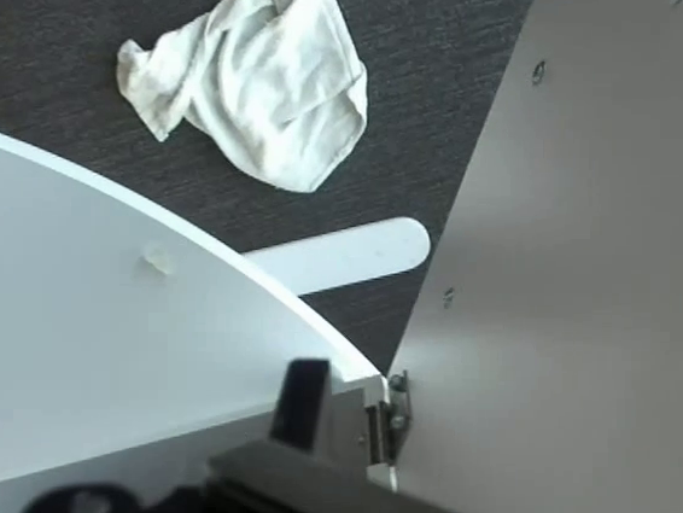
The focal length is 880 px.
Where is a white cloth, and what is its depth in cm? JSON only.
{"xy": [268, 70], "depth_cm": 117.1}
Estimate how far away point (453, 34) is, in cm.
118.6
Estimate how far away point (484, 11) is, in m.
1.174
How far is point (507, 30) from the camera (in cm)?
118.9
